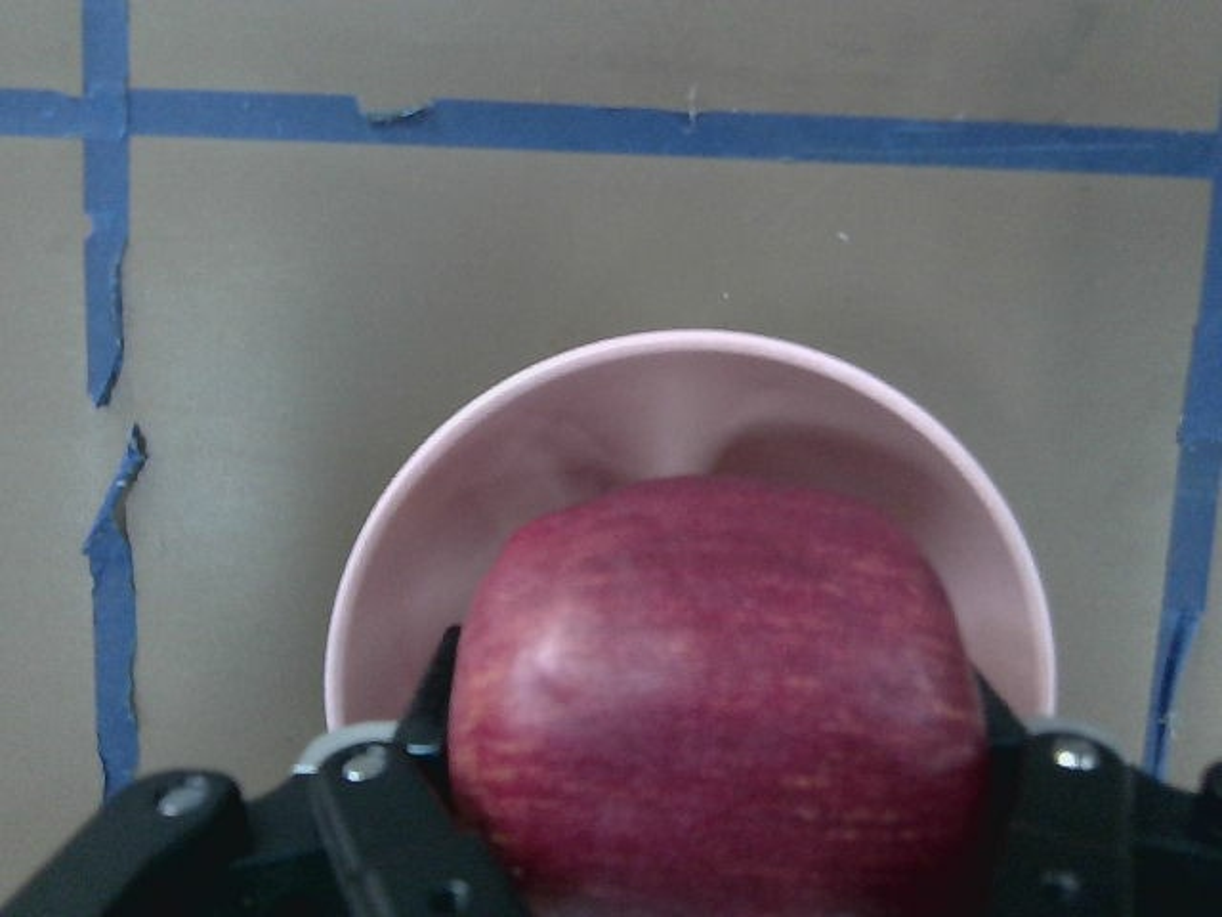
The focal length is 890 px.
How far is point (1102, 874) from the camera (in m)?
0.08
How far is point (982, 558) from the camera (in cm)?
15.1
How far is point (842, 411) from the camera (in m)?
0.15
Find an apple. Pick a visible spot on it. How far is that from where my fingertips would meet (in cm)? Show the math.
Where the fingertips would meet: at (690, 672), depth: about 15.9 cm
Apple: at (715, 705), depth: about 10.2 cm
Ahead = object depth - fingertip depth = 10.2 - 15.9 = -5.7 cm
Right of the fingertips: about -0.1 cm
Down from the fingertips: about -1.0 cm
Straight-line distance = sqrt(ahead^2 + right^2 + down^2) = sqrt((-5.7)^2 + (-0.1)^2 + (-1.0)^2) = 5.8 cm
